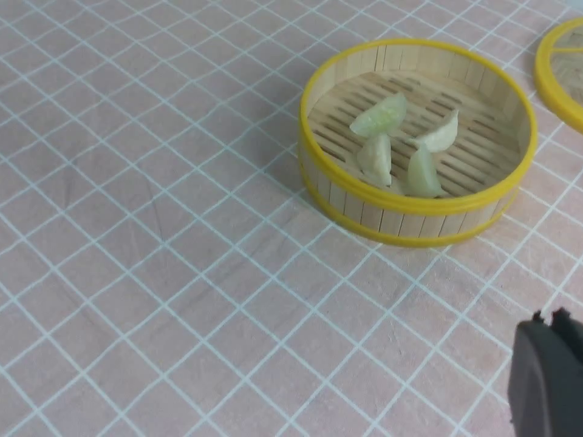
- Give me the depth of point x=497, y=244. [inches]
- Looking through the camera, point x=497, y=244 is about 19.2in away.
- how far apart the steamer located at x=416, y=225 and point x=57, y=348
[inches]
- As the crow flies, the steamer located at x=416, y=225 to point x=57, y=348 is 12.0in.
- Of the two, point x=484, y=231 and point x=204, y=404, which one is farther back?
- Depth comparison of point x=484, y=231 and point x=204, y=404: the farther is point x=484, y=231.
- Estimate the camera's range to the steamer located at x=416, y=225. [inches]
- The steamer located at x=416, y=225 appears at a camera distance of 18.0in.
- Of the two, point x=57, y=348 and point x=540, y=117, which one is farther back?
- Between point x=540, y=117 and point x=57, y=348, the one that lies farther from the camera is point x=540, y=117.
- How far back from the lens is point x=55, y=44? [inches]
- Measured from the camera, point x=55, y=44 is 26.7in away.
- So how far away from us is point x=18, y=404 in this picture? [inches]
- The camera is separated from point x=18, y=404 by 16.7in.
